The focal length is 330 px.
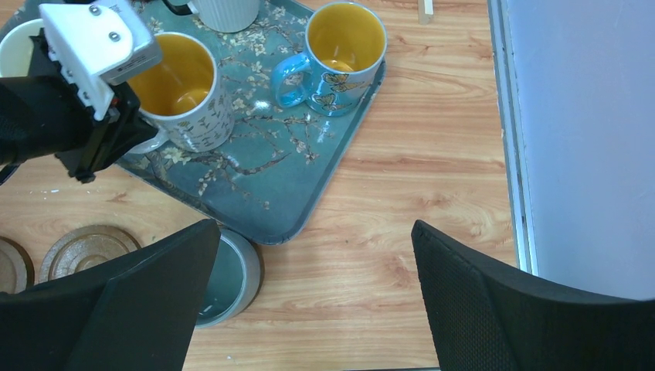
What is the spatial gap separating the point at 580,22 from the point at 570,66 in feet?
0.172

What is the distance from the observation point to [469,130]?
46.1 centimetres

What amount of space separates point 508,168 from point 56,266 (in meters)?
0.577

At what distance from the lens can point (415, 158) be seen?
44.6cm

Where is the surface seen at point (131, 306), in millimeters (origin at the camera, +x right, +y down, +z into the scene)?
(-48, 31, 82)

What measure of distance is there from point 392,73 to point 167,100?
0.970 feet

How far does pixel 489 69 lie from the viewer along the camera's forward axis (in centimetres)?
48.1

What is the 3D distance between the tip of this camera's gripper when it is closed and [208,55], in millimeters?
238

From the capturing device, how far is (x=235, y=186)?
41.1cm

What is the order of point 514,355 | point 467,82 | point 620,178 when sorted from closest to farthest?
point 514,355, point 620,178, point 467,82

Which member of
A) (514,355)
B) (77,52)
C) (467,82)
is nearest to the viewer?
(514,355)

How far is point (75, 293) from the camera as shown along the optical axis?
6.4cm

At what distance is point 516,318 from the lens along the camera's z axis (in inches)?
2.79

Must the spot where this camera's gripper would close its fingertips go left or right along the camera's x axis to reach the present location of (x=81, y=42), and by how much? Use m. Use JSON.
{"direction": "left", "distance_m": 0.137}

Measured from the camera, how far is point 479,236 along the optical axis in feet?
1.422

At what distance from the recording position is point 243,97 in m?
0.432

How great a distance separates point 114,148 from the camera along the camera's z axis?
29.6 cm

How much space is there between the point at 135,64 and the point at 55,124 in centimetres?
7.4

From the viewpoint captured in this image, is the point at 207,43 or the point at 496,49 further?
the point at 496,49

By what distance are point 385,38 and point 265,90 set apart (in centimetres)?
17.3

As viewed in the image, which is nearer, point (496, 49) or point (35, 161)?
point (35, 161)

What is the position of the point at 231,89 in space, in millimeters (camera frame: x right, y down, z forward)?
(-122, -123, 433)

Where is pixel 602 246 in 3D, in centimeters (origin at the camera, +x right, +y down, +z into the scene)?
(32.0, 7.3, 37.8)

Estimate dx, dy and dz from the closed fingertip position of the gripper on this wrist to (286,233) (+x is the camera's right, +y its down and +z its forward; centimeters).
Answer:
(-4.0, 4.1, 25.5)

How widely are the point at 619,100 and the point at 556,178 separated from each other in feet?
0.398

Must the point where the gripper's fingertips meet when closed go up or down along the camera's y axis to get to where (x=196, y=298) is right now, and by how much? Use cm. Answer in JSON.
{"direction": "down", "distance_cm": 2.4}

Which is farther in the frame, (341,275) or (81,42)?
(341,275)
